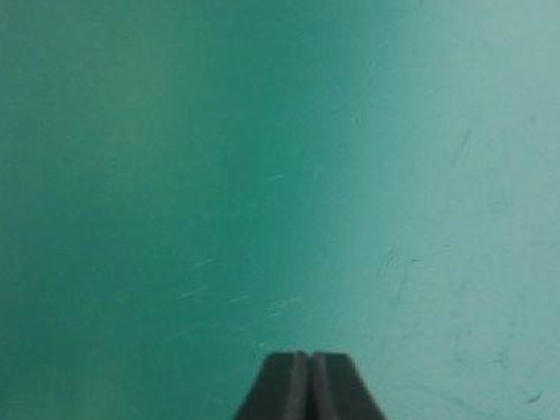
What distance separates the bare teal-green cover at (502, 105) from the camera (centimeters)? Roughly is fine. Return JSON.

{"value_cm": 44}

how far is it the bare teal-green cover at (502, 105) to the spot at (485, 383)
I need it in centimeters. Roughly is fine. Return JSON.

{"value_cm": 16}

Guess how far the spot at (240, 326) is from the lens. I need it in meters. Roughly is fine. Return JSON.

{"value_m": 0.42}

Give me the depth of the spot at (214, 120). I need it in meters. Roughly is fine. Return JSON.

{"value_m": 0.47}

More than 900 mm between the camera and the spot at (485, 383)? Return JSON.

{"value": false}

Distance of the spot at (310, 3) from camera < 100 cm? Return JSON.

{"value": true}

